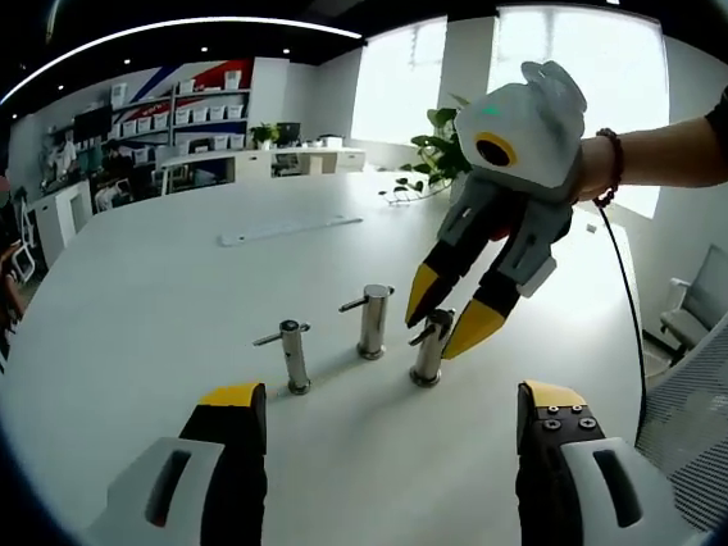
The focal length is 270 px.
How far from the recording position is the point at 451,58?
87.57 inches

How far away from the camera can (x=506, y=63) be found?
1.821 meters

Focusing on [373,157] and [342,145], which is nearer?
[373,157]

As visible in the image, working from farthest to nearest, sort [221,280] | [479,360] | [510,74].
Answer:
[510,74] → [221,280] → [479,360]

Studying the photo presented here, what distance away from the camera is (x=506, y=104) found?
0.109 m

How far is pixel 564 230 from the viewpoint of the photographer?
0.450ft

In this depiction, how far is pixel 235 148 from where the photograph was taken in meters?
4.114

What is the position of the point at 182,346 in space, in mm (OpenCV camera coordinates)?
(-176, 71, 213)

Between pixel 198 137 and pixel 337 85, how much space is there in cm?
274.4

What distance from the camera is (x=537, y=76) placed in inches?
3.84

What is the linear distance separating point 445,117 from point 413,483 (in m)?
0.868

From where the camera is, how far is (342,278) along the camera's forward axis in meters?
0.352

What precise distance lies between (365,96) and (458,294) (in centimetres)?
438.5

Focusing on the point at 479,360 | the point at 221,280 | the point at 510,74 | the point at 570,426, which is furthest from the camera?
the point at 510,74

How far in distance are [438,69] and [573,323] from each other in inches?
135.98

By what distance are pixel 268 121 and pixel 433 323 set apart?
5642 mm

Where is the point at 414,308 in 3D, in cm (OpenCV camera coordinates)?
(3.7, 2.6, 19.7)

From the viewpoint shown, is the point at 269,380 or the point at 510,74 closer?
the point at 269,380

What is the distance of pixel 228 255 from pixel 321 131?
531.5 cm

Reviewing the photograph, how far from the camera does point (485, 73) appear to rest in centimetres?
200.4

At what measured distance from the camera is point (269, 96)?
432.1 centimetres

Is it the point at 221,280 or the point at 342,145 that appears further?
the point at 342,145

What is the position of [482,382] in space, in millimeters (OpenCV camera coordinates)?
(102, 97, 207)
